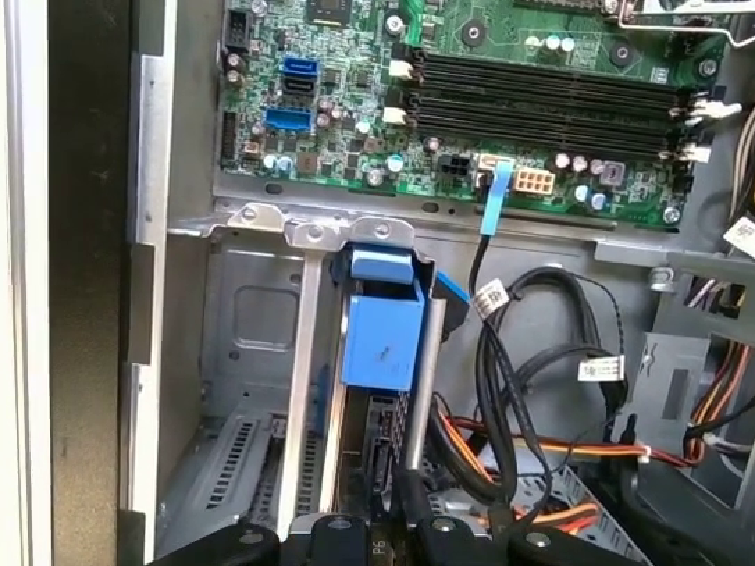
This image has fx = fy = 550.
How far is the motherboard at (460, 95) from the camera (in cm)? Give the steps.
True size ≈ 22.8 cm
Endpoints: (223, 74), (689, 117)
Size in the image = √((689 - 223)² + (117 - 74)²) = 468 px
Depth = focal length · true size / size in the image = 550 · 22.8 / 468 = 26.8 cm
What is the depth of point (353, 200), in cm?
29.3
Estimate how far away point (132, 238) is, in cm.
13.8
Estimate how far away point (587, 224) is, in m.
0.297
